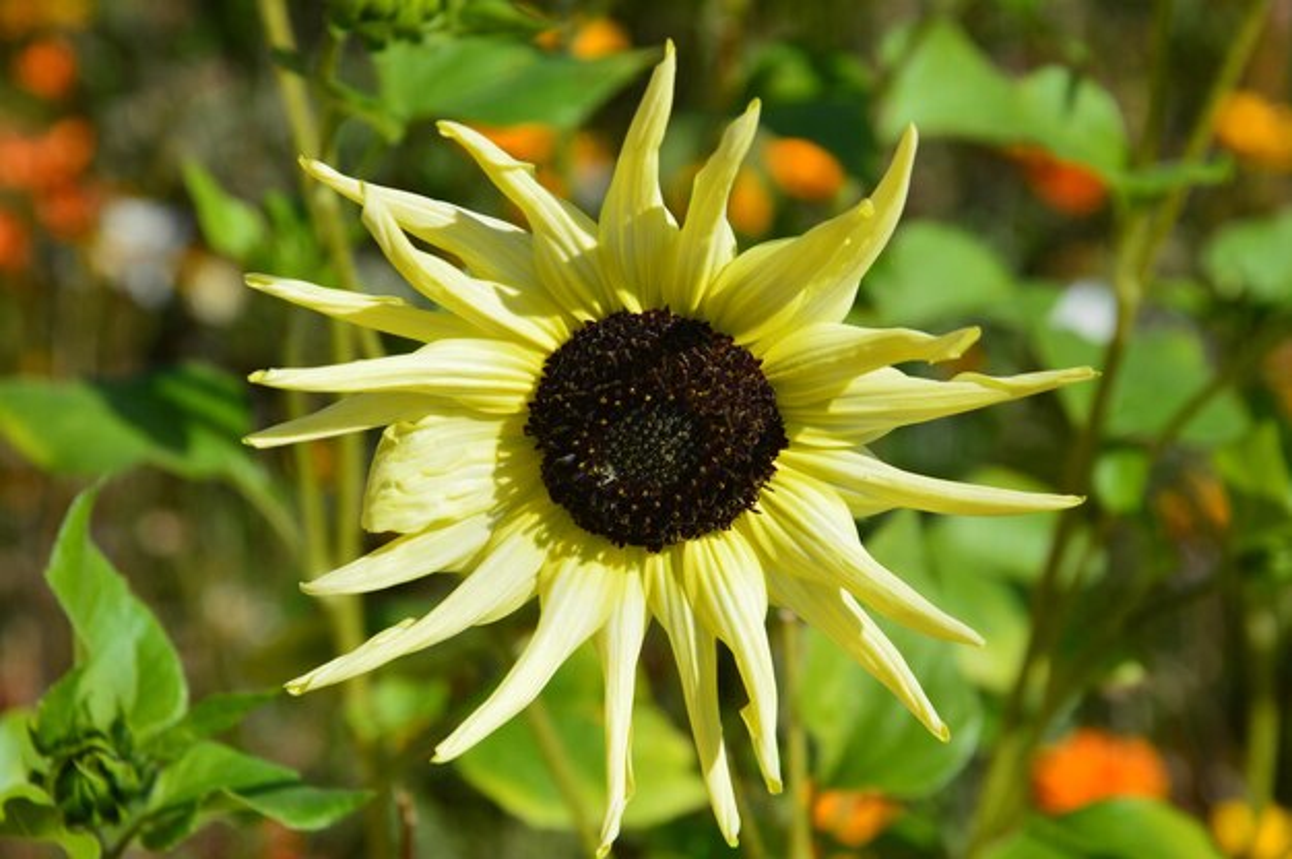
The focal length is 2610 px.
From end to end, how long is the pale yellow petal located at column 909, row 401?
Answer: It's about 4.6 cm long.
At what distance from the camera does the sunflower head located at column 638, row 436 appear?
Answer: Roughly 40.7 cm from the viewpoint.
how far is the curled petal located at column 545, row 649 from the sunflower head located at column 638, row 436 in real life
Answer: Around 3.8 cm, point to point.
